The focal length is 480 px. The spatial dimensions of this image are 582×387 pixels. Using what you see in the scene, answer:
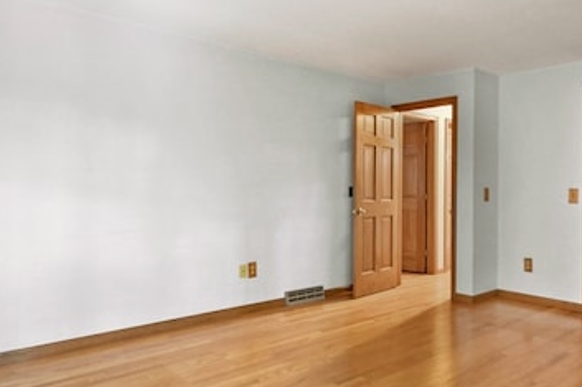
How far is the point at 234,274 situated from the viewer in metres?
4.38

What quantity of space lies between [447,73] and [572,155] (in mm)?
1481

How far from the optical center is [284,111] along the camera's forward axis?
183 inches

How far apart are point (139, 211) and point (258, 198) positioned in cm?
103

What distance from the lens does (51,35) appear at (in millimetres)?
3550

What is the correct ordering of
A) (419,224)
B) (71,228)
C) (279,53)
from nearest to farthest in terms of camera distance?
(71,228)
(279,53)
(419,224)

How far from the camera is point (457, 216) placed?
464 cm

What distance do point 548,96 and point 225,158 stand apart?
122 inches

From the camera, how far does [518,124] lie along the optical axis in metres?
4.57

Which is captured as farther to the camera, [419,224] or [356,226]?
[419,224]

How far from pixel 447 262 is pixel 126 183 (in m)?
4.53

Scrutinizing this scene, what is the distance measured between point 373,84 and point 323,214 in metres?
1.60

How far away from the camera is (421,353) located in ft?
10.6

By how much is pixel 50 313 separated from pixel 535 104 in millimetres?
4414

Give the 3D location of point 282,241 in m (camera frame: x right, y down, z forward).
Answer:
(-0.05, 0.45, 4.67)

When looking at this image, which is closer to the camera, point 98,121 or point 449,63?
point 98,121

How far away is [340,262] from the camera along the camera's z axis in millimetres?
5086

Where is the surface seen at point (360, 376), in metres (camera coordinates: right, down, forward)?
(0.43, 1.11, 2.90)

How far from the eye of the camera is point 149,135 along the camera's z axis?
3.94 metres

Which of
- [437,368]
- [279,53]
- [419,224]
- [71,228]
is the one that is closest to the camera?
[437,368]

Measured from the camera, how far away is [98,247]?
3752 mm

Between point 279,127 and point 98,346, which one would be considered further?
point 279,127

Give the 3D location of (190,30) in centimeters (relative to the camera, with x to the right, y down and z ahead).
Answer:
(-74, -126, 390)
